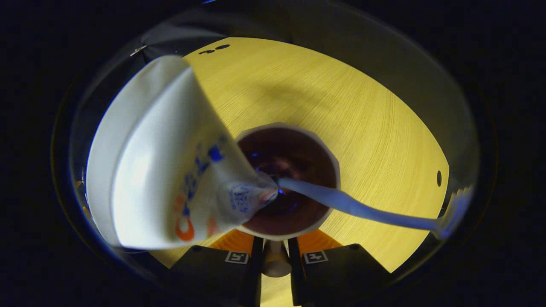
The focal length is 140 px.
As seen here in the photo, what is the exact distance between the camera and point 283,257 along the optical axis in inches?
2.68

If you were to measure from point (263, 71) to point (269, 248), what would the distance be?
323mm

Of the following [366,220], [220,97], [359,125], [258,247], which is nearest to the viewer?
[258,247]

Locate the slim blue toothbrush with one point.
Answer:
[354, 207]

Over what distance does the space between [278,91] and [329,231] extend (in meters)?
0.257

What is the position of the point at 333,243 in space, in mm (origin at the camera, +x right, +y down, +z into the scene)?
(45, 72, 76)

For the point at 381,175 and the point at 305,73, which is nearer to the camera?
the point at 381,175

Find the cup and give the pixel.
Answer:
(301, 153)

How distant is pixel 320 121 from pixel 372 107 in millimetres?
138

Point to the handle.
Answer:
(276, 261)

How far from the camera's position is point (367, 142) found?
0.590 ft

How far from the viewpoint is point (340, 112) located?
19.7 cm

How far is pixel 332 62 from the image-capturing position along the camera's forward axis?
250mm

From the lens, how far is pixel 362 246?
0.129 meters

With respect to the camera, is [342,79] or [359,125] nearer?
[359,125]

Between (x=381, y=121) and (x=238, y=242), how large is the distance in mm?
300

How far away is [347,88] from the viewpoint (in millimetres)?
217

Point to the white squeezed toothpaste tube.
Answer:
[171,166]

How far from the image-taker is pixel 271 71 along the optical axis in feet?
0.769

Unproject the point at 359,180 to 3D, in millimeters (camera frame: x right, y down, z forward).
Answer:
(121, 35, 163)

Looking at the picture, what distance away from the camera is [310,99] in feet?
0.674
